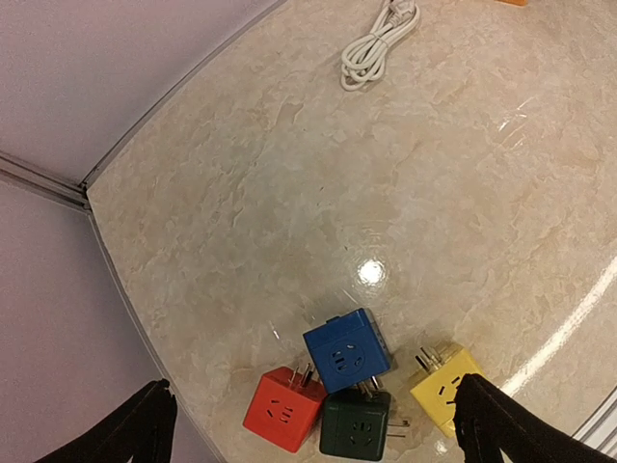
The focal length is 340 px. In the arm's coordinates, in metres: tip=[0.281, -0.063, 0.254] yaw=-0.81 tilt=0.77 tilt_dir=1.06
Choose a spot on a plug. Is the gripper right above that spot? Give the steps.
Plug: at (287, 399)
Where the gripper would land: (374, 350)
Offset right in the image ≈ -0.077 m
Offset up in the image ≈ -0.045 m
Image right, in the arm's axes = (cos(yaw), sin(yaw)) = (cos(-0.81), sin(-0.81)) = (0.689, -0.724)
Image up, in the arm's axes = (-sin(yaw), cos(yaw)) = (0.724, 0.689)
Move = offset right × image right + offset up × image up = -0.077 × (0.689, -0.724) + (-0.045) × (0.724, 0.689) = (-0.086, 0.025) m
Target = tip + move = (0.281, -0.063) + (-0.086, 0.025) = (0.195, -0.038) m
Distance to move = √((-0.086)² + 0.025²) = 0.090 m
Lined up (within 0.02 m)? 0.090 ≥ 0.02, so no
